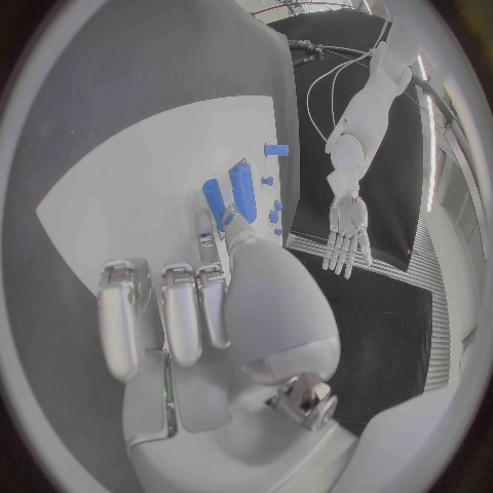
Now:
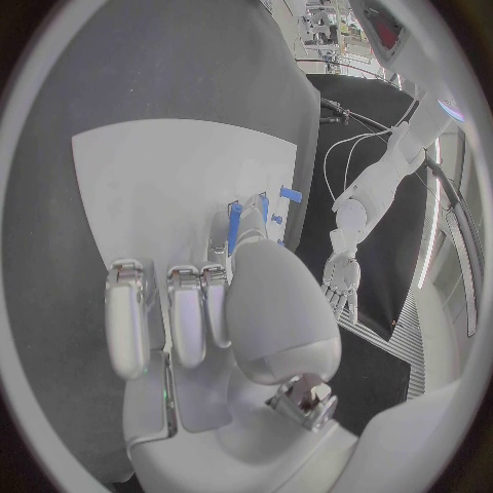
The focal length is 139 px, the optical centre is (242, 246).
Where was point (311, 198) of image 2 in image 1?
[303, 144]
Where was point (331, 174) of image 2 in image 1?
[316, 114]
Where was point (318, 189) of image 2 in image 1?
[308, 133]
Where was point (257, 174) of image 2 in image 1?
[233, 142]
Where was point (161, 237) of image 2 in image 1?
[147, 252]
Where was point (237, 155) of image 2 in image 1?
[204, 132]
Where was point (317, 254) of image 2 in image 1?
[321, 199]
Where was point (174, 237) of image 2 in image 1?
[159, 246]
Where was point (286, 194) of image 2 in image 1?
[271, 152]
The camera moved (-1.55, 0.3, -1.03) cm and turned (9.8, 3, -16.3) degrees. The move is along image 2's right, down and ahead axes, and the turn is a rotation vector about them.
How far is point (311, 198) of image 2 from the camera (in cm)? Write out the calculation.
In image 1: (303, 144)
Lens distortion: too large to triangulate
Depth by eye ≈ 78.1 cm
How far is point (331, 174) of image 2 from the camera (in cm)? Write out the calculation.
In image 1: (316, 114)
Lens distortion: too large to triangulate
Depth by eye ≈ 66.9 cm
